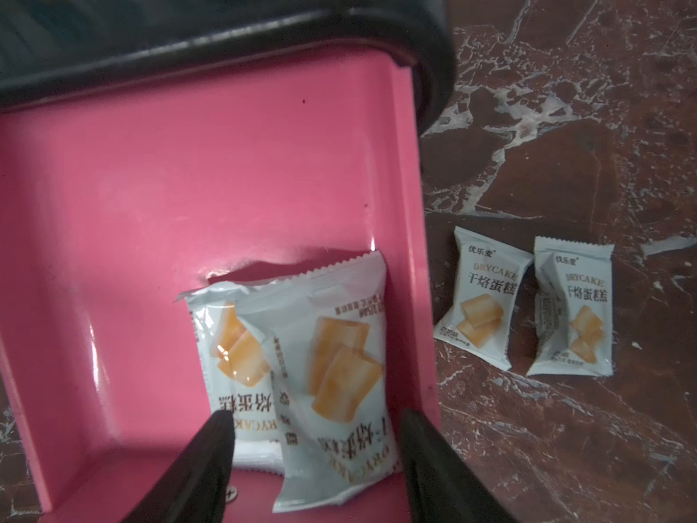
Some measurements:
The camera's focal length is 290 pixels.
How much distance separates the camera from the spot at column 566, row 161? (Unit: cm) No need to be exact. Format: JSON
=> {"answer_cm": 24}
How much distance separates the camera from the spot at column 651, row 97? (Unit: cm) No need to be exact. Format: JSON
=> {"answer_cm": 24}
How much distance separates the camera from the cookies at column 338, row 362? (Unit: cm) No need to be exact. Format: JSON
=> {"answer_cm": 10}
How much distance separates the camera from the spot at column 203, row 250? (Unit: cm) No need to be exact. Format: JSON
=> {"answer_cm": 12}
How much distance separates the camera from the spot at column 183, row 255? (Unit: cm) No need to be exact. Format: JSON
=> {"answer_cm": 12}
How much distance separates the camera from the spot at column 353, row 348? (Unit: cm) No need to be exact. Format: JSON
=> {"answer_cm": 11}
